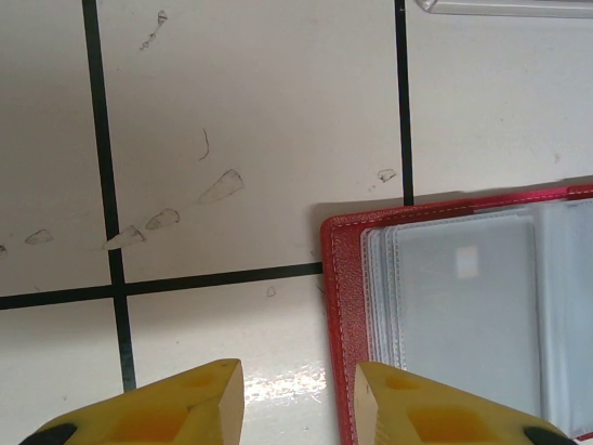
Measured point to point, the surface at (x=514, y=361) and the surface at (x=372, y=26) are 5.2 inches apart.
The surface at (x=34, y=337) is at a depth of 5.0 inches.
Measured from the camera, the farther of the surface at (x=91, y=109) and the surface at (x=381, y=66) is the surface at (x=381, y=66).
